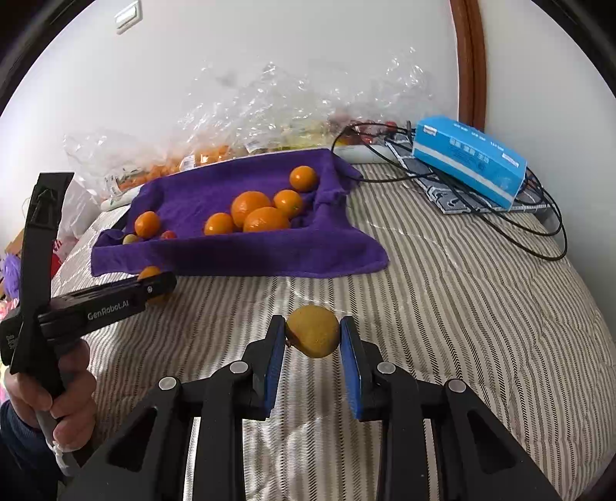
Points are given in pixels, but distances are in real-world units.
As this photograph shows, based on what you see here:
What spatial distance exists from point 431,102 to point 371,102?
172 millimetres

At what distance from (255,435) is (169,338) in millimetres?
110

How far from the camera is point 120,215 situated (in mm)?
388

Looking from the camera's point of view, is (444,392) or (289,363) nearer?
(444,392)

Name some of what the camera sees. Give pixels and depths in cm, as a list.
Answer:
- yellowish fruit (314,330): 10.9 cm

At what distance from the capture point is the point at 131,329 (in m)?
0.176

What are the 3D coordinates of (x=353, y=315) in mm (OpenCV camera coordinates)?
(30, 38, 169)

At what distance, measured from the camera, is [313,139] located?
34.7 centimetres

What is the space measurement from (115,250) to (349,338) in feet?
0.962

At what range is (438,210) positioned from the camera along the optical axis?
245mm

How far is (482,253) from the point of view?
0.190 m

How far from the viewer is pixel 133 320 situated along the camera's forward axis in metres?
0.185

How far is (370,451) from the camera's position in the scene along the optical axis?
9.9 centimetres

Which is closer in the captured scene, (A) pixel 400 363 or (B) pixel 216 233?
(A) pixel 400 363

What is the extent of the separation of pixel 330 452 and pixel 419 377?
0.233 feet

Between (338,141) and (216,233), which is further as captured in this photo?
(338,141)

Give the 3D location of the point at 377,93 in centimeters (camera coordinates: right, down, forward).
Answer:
(12.5, -32.7, 36.3)

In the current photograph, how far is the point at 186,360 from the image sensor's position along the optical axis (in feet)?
0.497
